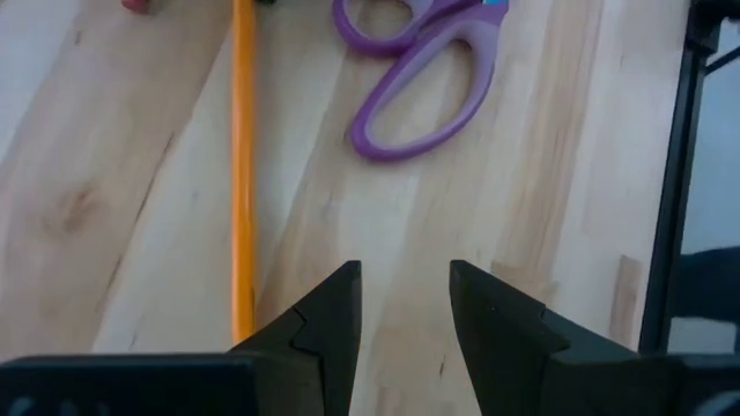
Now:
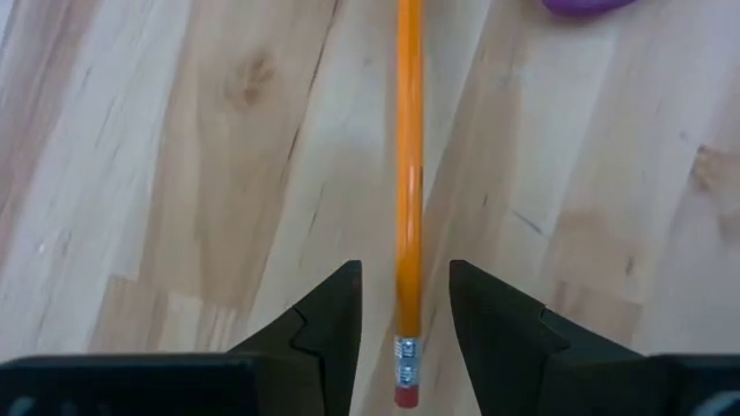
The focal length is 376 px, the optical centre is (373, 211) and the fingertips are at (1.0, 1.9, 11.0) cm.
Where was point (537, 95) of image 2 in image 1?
[354, 221]
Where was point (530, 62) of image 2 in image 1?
[346, 195]
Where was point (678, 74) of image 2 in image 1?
[471, 204]
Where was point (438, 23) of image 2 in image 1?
[266, 161]
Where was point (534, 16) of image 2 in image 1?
[353, 157]
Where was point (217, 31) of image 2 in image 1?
[39, 166]
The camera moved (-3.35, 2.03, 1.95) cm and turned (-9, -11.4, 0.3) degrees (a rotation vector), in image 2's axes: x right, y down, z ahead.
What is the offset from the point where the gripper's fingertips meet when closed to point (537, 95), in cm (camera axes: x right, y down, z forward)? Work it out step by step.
Match in image 1: (354, 221)
Lens distortion: small
Corrected for the turn = (354, 221) rotated by (9, 11.4, -0.3) degrees = (429, 161)
Shift in x = 429 - 537 = -108 px
Pixels from centre = 429 - 373 = 56 px
Depth = (focal length * move right - pixels from centre * move ahead) / shift = (376 * (-3.35) - 56 * 1.95) / (-108) = (-1259.6 - 109.2) / (-108) = -1368.8 / (-108) = 12.7 cm
Right of the camera = (x - centre x) * depth / focal length = (537 - 373) * 12.7 / 376 = 5.5 cm
Down from the camera = (y - centre y) * depth / focal length = (95 - 211) * 12.7 / 376 = -3.9 cm
Offset = (right, down, depth) - fingertips = (5.5, -3.9, 12.7) - (1.0, 1.9, 11.0) = (4.5, -5.8, 1.7) cm
Between the fingers? no
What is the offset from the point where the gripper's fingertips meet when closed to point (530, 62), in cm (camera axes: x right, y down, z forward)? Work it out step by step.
Match in image 1: (346, 195)
Lens distortion: small
Corrected for the turn = (346, 195) rotated by (9, 11.4, -0.3) degrees = (421, 134)
Shift in x = 421 - 530 = -109 px
Pixels from centre = 421 - 373 = 48 px
Depth = (focal length * move right - pixels from centre * move ahead) / shift = (376 * (-3.35) - 48 * 1.95) / (-109) = (-1259.6 - 93.6) / (-109) = -1353.2 / (-109) = 12.4 cm
Right of the camera = (x - centre x) * depth / focal length = (530 - 373) * 12.4 / 376 = 5.2 cm
Down from the camera = (y - centre y) * depth / focal length = (62 - 211) * 12.4 / 376 = -4.9 cm
Offset = (right, down, depth) - fingertips = (5.2, -4.9, 12.4) - (1.0, 1.9, 11.0) = (4.2, -6.8, 1.4) cm
Between the fingers? no
